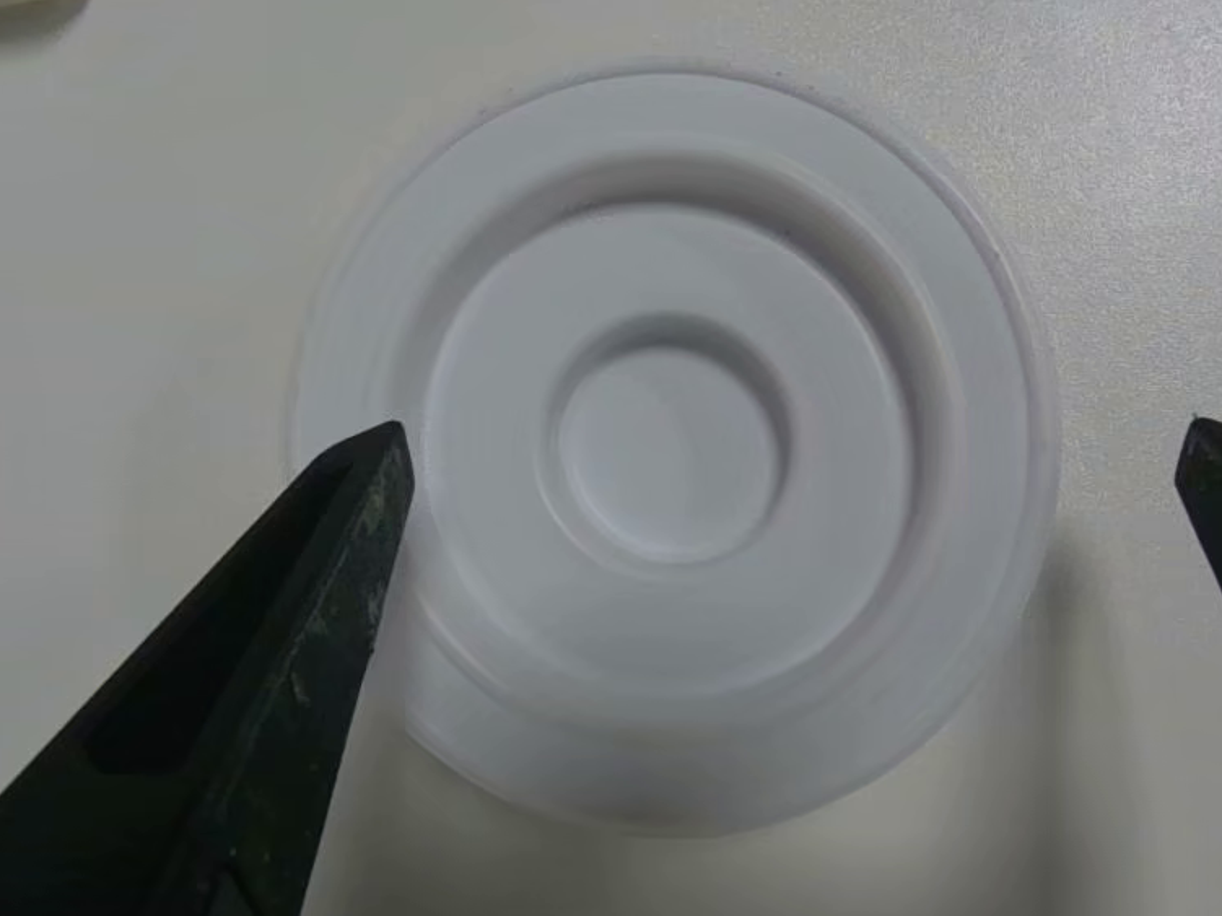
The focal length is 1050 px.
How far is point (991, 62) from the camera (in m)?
0.163
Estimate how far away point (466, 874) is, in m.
0.179
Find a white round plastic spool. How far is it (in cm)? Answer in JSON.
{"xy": [671, 306], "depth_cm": 14.7}
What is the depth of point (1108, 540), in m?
0.162
